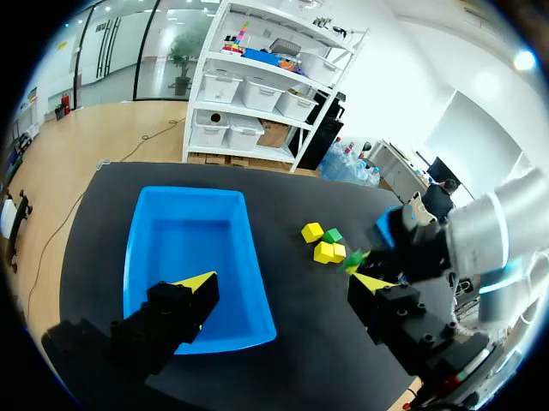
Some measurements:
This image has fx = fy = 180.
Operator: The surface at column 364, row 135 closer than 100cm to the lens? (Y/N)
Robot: N
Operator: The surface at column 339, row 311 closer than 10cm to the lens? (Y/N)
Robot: N
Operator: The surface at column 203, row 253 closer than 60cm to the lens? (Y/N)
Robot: Y
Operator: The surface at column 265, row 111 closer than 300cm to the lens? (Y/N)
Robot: Y
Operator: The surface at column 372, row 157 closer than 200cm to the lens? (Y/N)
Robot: N
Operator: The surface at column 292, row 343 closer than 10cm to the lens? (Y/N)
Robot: N
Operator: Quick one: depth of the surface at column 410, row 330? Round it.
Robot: Approximately 5cm.
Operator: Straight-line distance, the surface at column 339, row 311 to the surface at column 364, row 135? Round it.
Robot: Roughly 275cm.
